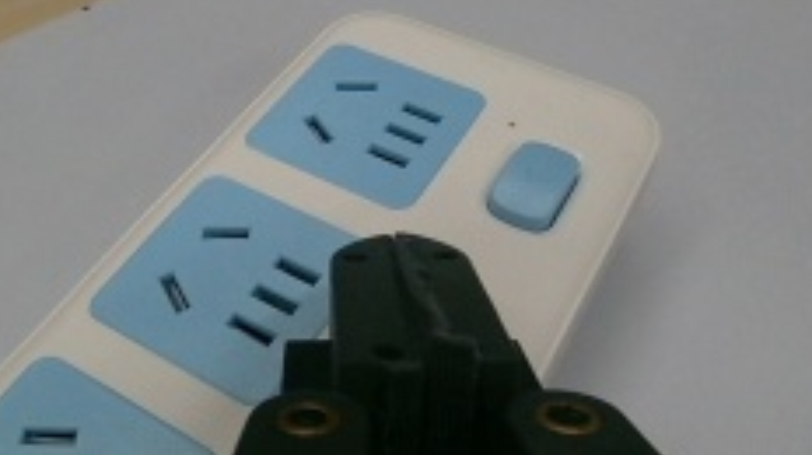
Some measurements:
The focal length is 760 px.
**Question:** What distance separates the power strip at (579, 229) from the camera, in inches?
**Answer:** I'd estimate 5.0 inches.

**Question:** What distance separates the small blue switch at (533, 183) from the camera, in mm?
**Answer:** About 130 millimetres.

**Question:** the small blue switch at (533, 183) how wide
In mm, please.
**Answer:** Just about 12 millimetres.

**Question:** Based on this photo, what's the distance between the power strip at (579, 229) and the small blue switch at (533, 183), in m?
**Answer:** That's roughly 0.011 metres.

